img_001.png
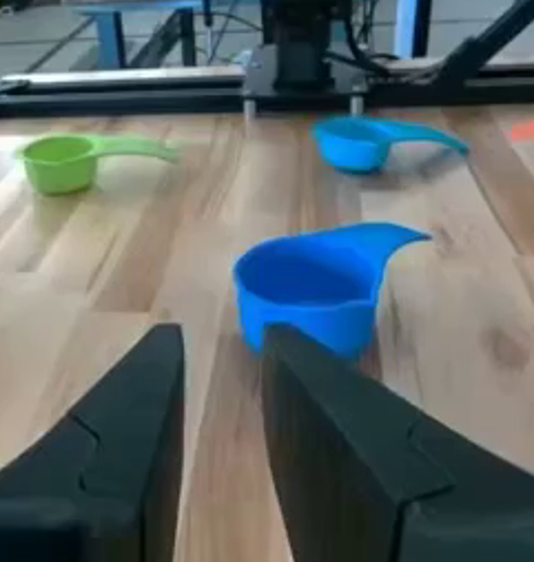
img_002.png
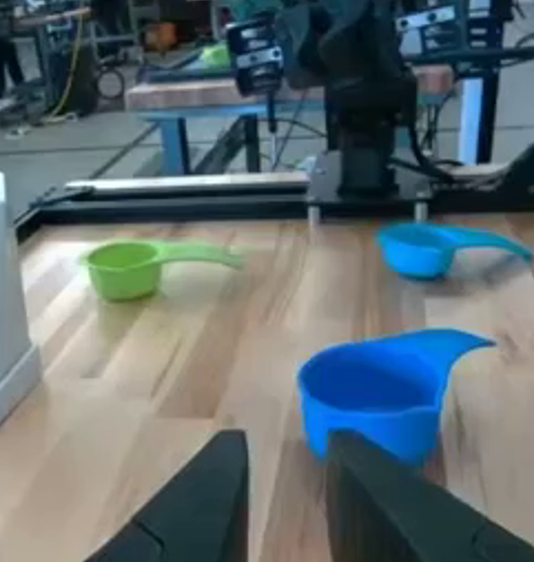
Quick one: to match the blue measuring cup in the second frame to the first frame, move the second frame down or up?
up
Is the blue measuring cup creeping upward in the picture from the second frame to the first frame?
yes
